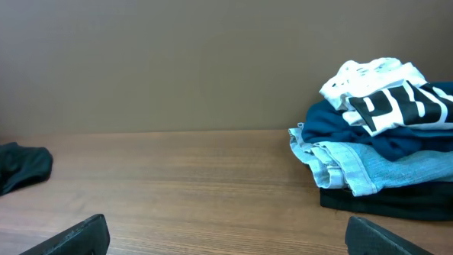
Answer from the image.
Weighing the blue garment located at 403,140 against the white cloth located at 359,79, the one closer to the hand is the blue garment.
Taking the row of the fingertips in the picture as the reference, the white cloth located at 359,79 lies above it.
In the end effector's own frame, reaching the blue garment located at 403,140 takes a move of 0.238 m to the right, 0.077 m down and 0.240 m forward.
